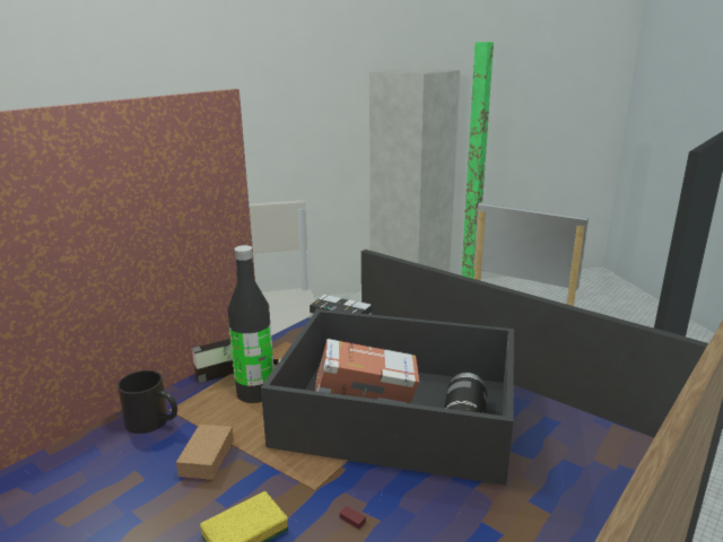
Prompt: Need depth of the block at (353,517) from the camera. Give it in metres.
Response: 0.847

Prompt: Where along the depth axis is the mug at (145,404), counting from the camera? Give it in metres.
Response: 1.027

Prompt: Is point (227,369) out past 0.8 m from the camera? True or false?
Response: true

